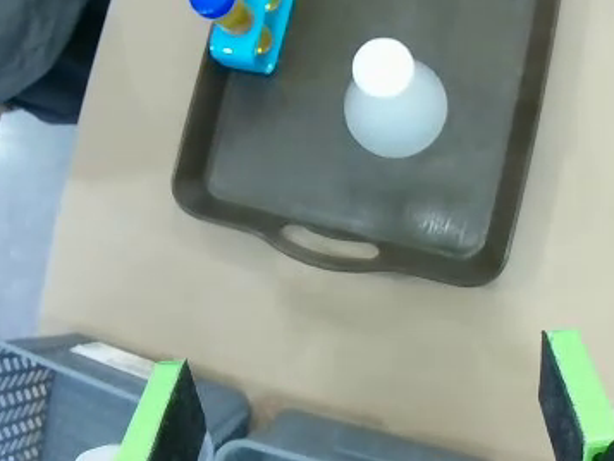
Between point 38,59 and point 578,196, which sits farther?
point 38,59

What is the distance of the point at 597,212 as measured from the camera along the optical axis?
1.586 ft

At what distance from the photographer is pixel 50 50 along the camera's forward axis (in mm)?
659

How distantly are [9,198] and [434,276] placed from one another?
149.6 centimetres

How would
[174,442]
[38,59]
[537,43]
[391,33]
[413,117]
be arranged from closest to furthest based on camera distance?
[174,442] → [413,117] → [537,43] → [391,33] → [38,59]

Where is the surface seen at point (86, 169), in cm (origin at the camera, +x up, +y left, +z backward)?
(5.7, 21.3, -57.8)

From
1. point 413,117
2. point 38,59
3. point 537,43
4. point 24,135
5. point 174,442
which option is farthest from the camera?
point 24,135

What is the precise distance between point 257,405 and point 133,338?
132 mm

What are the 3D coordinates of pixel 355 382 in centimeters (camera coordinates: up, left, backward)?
(-13.1, -4.1, -52.4)

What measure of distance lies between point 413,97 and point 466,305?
18.7 cm

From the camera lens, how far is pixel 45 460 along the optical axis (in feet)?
1.900

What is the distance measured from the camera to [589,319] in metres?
0.484

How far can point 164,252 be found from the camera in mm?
559

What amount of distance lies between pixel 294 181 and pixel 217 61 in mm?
121

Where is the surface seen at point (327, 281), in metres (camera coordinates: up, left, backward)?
(-0.043, -0.017, -0.529)

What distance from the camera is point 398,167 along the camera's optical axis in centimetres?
51.3

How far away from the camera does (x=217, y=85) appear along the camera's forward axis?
53.4 centimetres

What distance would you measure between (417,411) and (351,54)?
311mm

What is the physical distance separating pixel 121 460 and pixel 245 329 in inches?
17.27

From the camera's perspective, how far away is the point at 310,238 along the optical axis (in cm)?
52.8

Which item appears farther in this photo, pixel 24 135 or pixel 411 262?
pixel 24 135

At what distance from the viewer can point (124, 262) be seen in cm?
56.8

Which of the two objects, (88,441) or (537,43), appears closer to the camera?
(537,43)
